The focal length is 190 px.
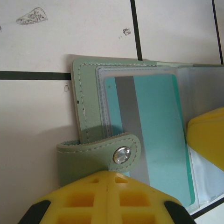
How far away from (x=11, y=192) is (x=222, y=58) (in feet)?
0.641

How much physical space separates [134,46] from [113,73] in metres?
0.031

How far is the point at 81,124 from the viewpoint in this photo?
9.0 cm

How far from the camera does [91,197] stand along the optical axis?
0.071m

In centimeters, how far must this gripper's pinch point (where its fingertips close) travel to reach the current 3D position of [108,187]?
2.1

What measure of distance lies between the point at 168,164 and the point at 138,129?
0.103 feet

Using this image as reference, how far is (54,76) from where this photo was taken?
91 mm

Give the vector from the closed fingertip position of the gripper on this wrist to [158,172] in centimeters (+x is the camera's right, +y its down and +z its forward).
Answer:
(3.0, 0.1, 1.7)

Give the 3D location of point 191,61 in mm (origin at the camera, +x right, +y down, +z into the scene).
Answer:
(64, -41, 150)

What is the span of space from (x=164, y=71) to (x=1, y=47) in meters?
0.094

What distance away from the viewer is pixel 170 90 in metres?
0.122

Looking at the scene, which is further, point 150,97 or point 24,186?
point 150,97

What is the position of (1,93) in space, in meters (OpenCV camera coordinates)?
(-0.048, -0.008, 0.078)

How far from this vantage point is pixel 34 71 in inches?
3.39

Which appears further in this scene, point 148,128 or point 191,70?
point 191,70

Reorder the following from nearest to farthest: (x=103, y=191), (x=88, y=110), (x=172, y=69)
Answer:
(x=103, y=191) < (x=88, y=110) < (x=172, y=69)

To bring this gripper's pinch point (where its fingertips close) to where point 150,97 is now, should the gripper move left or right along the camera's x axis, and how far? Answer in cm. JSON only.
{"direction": "right", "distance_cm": 2.5}

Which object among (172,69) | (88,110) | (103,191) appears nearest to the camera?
(103,191)

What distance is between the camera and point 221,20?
7.16 inches

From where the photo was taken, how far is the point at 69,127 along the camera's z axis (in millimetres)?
92

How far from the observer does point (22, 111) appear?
8.1cm

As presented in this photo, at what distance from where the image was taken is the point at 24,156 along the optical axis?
8.0cm

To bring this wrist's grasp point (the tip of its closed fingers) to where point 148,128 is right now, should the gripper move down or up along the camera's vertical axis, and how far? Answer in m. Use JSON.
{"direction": "up", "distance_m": 0.025}

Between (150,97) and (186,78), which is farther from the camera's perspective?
(186,78)

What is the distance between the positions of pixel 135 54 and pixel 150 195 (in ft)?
0.279

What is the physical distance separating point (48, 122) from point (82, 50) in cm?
4.3

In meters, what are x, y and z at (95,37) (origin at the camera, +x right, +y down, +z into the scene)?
(-0.010, -0.042, 0.106)
